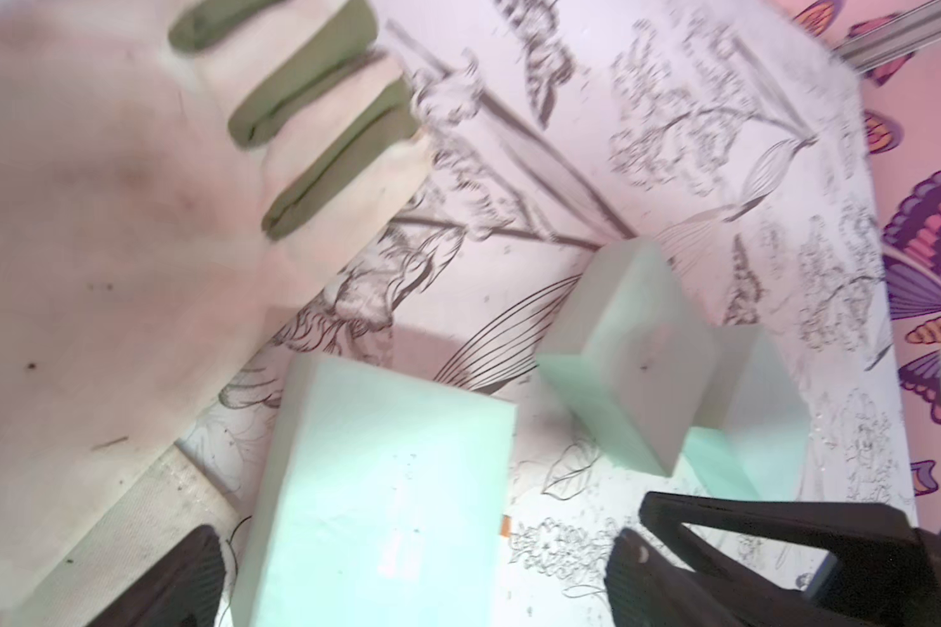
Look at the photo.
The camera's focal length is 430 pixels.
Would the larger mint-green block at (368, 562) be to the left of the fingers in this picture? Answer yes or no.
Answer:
yes
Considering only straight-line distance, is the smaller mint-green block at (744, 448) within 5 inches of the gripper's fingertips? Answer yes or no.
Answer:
no
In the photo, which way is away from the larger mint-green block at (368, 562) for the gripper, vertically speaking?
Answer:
up
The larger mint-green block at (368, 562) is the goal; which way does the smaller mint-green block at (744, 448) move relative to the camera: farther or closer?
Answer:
closer
